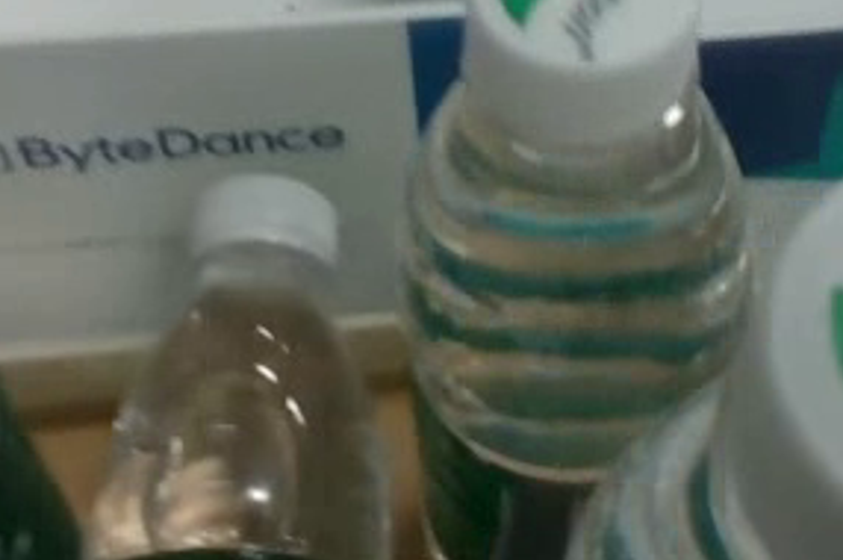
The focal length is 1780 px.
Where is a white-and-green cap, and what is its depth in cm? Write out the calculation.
Pixel: (585, 4)
Opposite edges: (467, 29), (697, 29)
Size in the image = 697 - 467 = 230 px
Real size ~ 3.3 cm
Distance from the camera = focal length * real size / size in the image = 1780 * 3.3 / 230 = 25.5 cm
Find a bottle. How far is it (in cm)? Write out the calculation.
Pixel: (579, 269)
Opposite edges: (402, 261), (744, 219)
Size in the image = sqrt((744 - 402)**2 + (261 - 219)**2) = 345 px
Real size ~ 5.8 cm
Distance from the camera = focal length * real size / size in the image = 1780 * 5.8 / 345 = 29.9 cm
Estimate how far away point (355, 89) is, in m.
0.381
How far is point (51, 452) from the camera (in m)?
0.410
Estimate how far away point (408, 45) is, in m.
0.370
